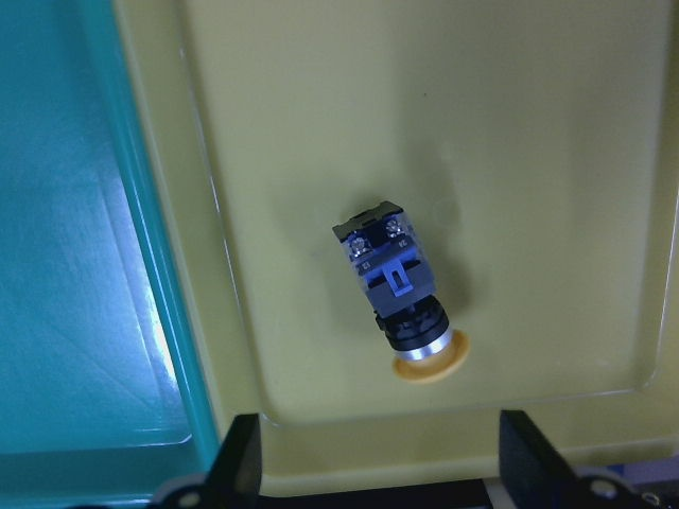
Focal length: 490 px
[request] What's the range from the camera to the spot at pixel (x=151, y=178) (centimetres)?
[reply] 19.3
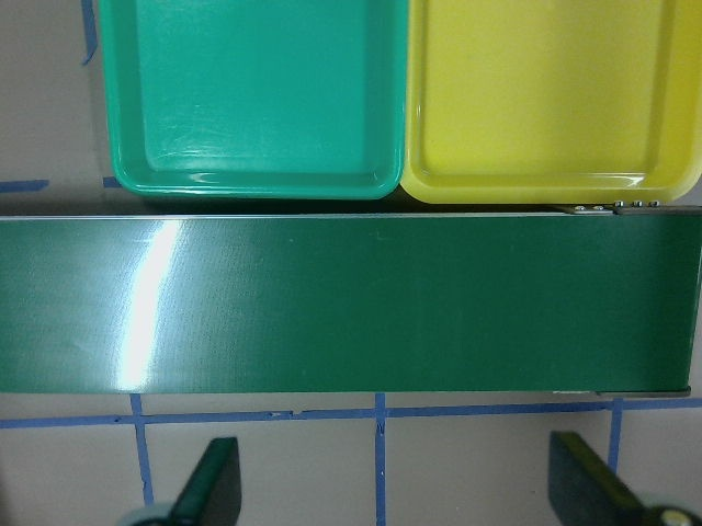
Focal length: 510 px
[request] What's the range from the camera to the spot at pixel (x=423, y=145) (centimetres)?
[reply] 45.5
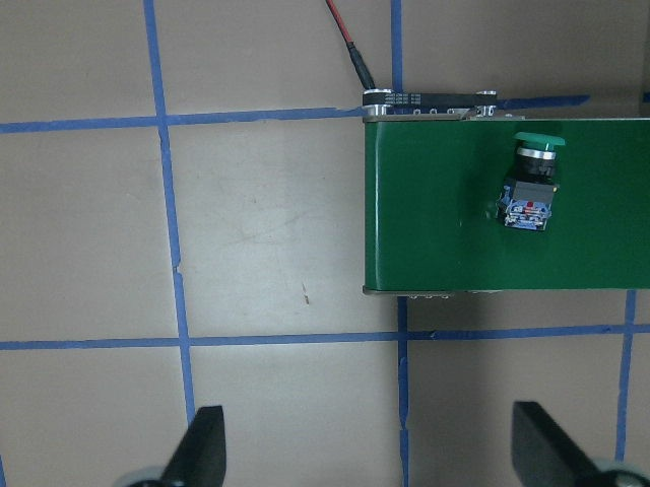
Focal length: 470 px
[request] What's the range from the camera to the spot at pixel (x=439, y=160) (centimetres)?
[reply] 40.6
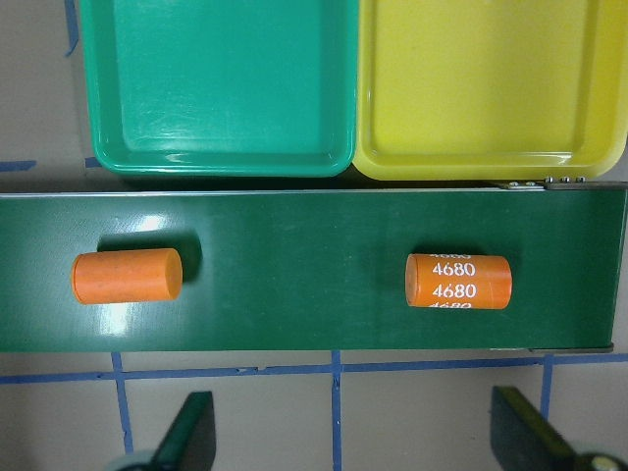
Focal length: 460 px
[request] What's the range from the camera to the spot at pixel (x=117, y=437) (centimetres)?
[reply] 53.1
